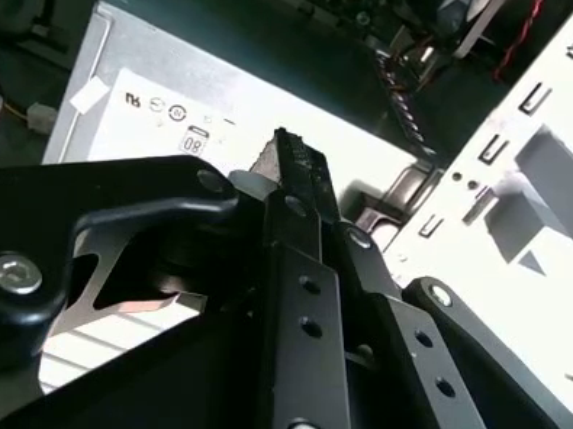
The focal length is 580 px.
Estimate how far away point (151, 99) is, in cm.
21.4
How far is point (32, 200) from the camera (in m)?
0.089
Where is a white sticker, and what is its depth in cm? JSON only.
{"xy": [92, 93], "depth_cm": 21.4}
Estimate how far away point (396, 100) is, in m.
0.274
